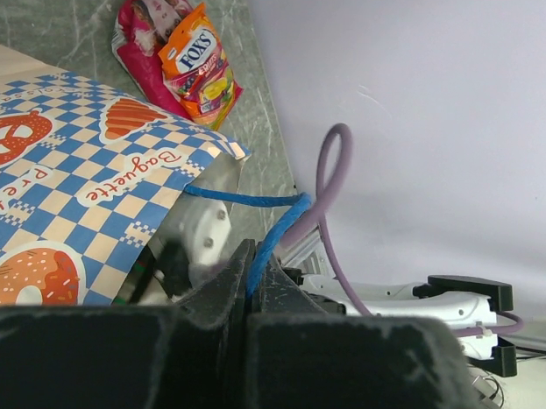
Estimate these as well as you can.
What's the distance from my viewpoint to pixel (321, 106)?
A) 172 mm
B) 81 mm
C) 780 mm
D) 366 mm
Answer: C
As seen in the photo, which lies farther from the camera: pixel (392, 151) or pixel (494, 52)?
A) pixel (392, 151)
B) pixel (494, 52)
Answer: A
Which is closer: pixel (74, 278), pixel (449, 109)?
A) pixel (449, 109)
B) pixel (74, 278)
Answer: B
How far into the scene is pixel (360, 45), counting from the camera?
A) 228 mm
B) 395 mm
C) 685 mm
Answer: C
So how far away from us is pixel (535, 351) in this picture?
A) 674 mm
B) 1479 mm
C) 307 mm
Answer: A
